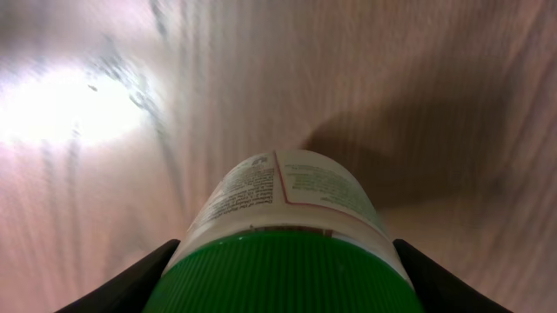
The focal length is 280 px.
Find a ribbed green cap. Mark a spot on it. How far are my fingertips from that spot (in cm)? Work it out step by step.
Where the fingertips would meet: pixel (277, 256), depth ~ 9.5 cm
Ribbed green cap: pixel (259, 270), depth ~ 5.5 cm
Forward = object depth - fingertip depth = 5.5 - 9.5 = -4.0 cm
Right of the fingertips ~ -0.3 cm
Down from the fingertips ~ -1.1 cm
Total distance = sqrt(forward**2 + right**2 + down**2) = sqrt((-4.0)**2 + (-0.3)**2 + (-1.1)**2) = 4.2 cm
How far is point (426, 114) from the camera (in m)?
0.157
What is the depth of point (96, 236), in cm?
18.8
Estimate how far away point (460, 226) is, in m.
0.179
